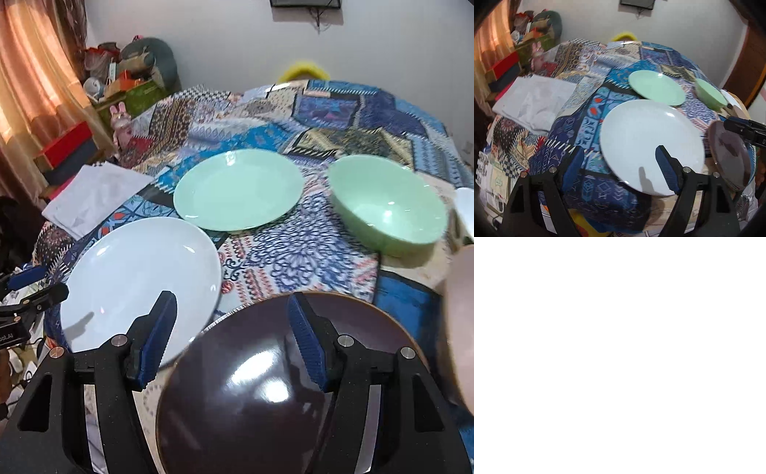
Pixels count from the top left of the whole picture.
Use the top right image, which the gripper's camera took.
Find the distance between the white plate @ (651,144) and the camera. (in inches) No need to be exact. approx. 7 in
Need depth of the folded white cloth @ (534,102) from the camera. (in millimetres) approx. 381 mm
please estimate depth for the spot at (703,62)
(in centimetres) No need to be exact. approx. 134 cm
